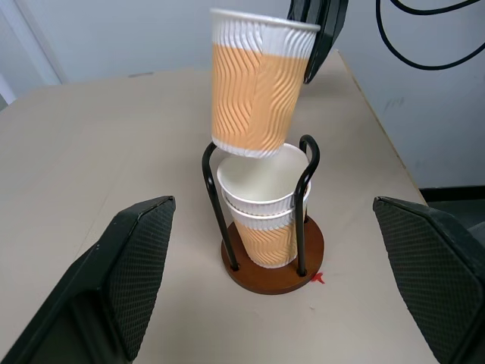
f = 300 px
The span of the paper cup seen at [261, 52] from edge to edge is 2 inches.
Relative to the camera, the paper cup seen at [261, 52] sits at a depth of 7 inches.
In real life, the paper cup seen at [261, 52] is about 3 inches long.
